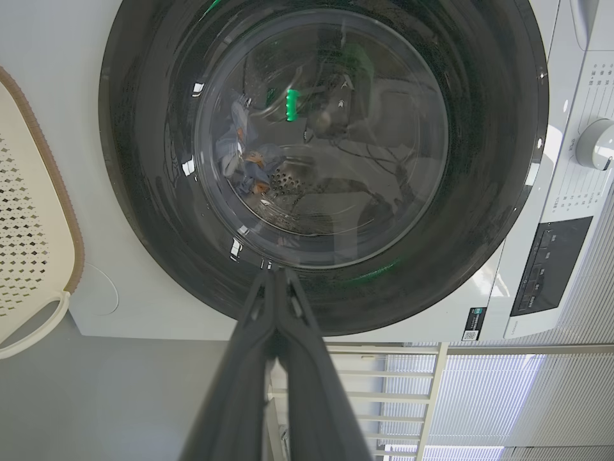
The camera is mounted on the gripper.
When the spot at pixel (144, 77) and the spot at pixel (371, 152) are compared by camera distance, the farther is the spot at pixel (371, 152).
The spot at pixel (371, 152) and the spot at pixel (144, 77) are 25.1cm apart.
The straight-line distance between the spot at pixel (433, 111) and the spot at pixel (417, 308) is 22.9cm.
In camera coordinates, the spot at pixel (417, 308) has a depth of 39.3cm.
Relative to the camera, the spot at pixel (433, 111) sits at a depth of 32.7cm.
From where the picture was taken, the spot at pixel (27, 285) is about 34.1cm away.
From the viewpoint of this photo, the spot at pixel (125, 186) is 33.3cm away.
